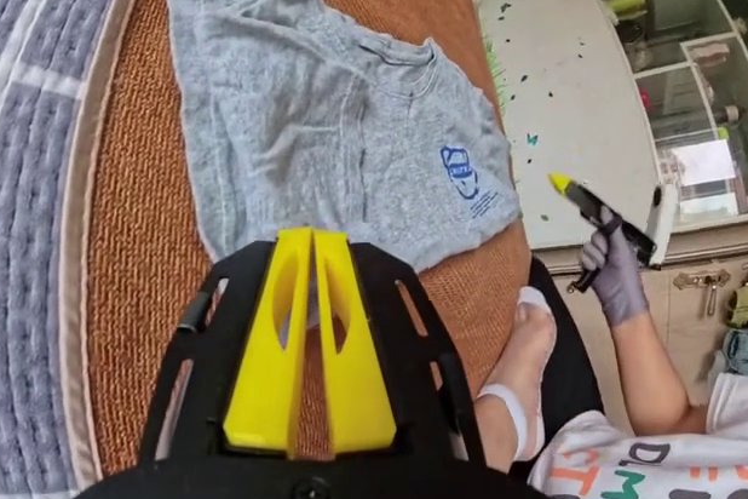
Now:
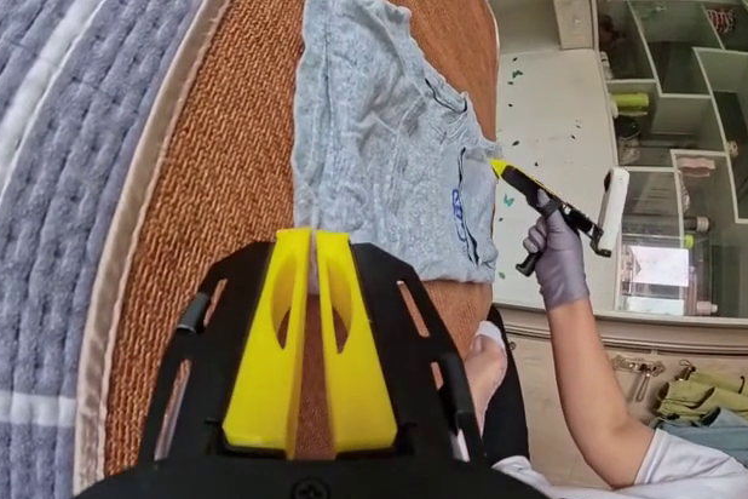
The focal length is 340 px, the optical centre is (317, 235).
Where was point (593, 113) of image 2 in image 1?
[593, 26]
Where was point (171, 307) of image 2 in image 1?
[139, 399]
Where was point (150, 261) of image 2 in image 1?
[105, 368]
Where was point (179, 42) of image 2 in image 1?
[69, 157]
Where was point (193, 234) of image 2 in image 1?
[140, 330]
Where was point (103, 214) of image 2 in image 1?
[53, 341]
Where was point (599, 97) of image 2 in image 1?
[594, 8]
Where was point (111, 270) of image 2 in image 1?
[74, 386]
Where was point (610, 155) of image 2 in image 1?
[622, 65]
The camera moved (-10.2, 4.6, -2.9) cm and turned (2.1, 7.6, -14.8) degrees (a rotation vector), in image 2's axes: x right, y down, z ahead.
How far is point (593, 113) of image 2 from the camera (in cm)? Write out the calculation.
Same point in image 1: (593, 26)
Lens distortion: too large to triangulate
Depth by eye: about 237.6 cm
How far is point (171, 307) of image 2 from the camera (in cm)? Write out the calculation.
Same point in image 1: (139, 399)
Lens distortion: too large to triangulate
Depth by eye: about 25.0 cm
